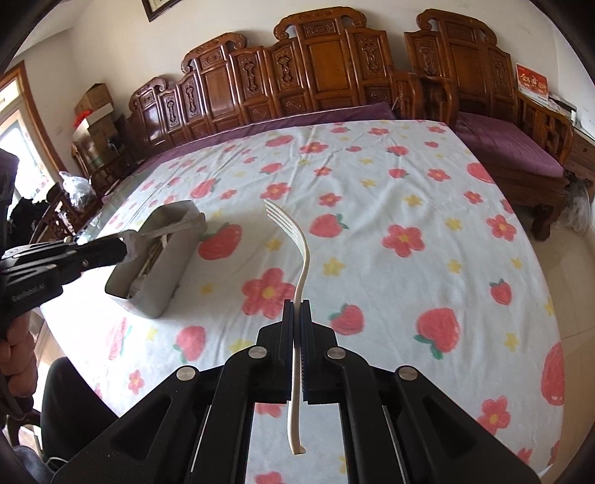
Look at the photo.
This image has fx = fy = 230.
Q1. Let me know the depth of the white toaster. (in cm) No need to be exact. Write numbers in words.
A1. Can't see any white toaster.

Q2. I want the one farther from the camera, the point at (491, 286) or the point at (164, 210).
A2. The point at (164, 210).

Q3. Length of the straight line joining the point at (476, 132) and the point at (449, 299) in cm? No need to be exact. Write numbers in words.
A3. Eighty-three centimetres.

Q4. Is a grey metal tray in the frame? Reply YES or NO.
A4. YES.

